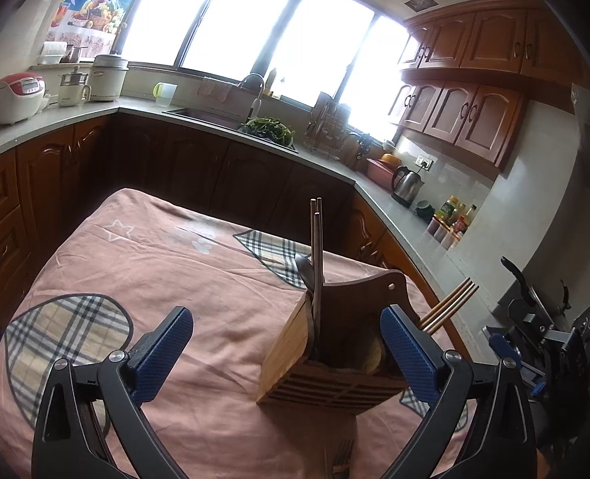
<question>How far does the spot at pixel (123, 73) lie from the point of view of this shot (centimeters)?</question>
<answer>86.2cm</answer>
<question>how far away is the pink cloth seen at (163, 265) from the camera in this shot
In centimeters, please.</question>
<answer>31.6cm</answer>
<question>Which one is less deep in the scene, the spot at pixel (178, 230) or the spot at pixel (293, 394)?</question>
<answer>the spot at pixel (293, 394)</answer>
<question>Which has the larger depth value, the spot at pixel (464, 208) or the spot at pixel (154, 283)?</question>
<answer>the spot at pixel (464, 208)</answer>
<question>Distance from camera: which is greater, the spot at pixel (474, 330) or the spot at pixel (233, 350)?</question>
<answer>the spot at pixel (474, 330)</answer>
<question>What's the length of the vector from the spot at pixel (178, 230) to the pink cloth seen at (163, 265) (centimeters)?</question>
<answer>10.0cm</answer>
